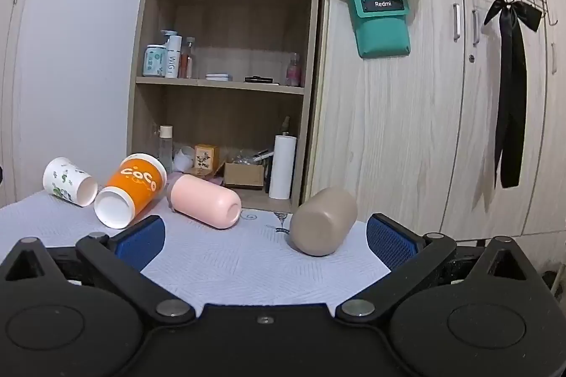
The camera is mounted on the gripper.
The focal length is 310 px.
Suppose a laser rangefinder on the camera measures both. Which reflection returns later, the light wood wardrobe at <403, 133> or the pink cup at <209, 203>? -> the light wood wardrobe
If a scanner swept across the photo starting from its left edge, which would it reach first, the orange cup at <138, 180> or the light wood wardrobe at <403, 133>? -> the orange cup
If the photo were rotated 180 degrees, which side of the light wood wardrobe at <403, 133> would the orange cup at <138, 180> be on, right or left? -> right
